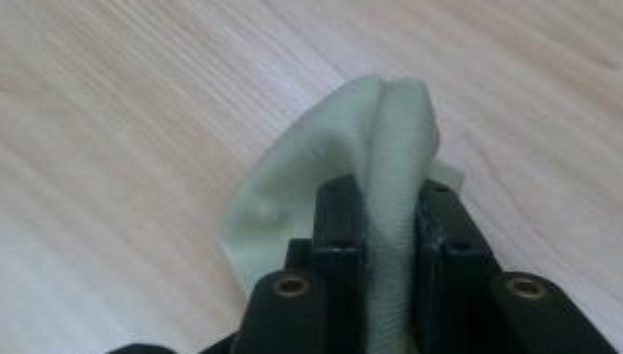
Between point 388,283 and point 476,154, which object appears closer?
point 388,283

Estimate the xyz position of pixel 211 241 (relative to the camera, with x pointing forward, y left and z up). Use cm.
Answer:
(14.6, 3.1, -2.0)

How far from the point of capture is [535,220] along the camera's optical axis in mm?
144

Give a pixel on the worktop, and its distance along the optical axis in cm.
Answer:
(49, 102), 16.9 cm

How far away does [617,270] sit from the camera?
0.137 meters

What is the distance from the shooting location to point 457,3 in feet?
0.585

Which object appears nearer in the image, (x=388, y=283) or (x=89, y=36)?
(x=388, y=283)

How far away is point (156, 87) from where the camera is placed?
16.9 centimetres

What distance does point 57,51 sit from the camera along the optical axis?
6.97 inches

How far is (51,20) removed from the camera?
0.600 feet

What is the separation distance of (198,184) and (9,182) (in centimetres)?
6.4

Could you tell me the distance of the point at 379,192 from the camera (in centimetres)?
9.4

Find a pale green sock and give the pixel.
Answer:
(369, 142)

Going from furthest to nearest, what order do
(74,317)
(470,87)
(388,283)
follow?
(470,87)
(74,317)
(388,283)

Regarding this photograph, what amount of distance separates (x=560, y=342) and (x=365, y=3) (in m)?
0.152

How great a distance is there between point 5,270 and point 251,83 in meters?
0.100

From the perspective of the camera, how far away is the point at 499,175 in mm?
150

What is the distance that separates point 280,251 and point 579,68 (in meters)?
0.129

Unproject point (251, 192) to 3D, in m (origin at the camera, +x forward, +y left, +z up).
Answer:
(0.134, 0.017, -0.005)
